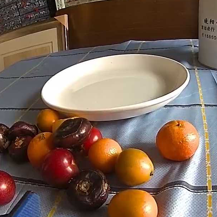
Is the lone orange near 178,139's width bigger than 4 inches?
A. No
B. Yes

A

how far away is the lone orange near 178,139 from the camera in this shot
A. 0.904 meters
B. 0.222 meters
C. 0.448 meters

B

